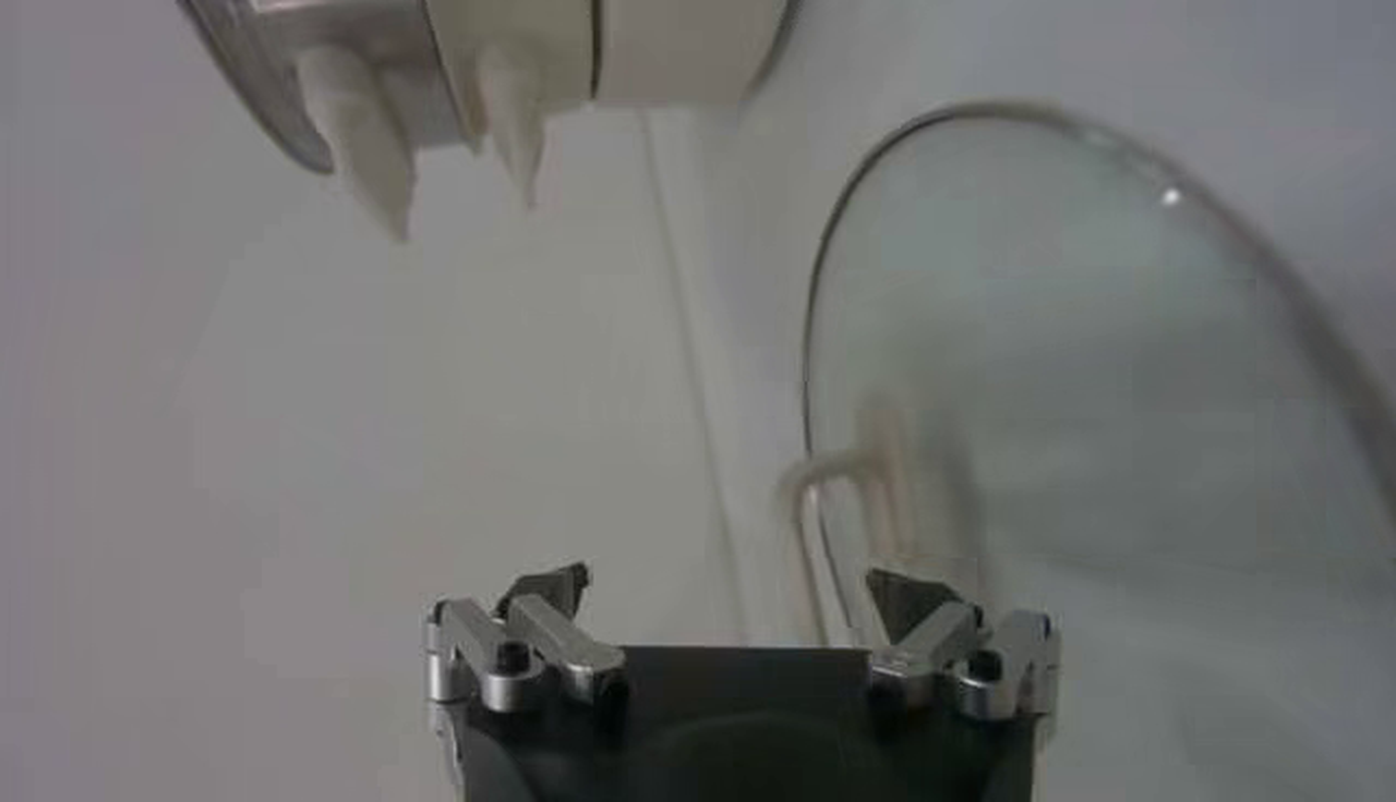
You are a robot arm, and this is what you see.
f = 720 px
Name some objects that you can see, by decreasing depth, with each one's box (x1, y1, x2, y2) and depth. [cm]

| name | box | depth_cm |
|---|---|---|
| white plastic hook | [777, 399, 916, 645] | 33.7 |
| clear glass lid | [805, 107, 1396, 800] | 19.2 |

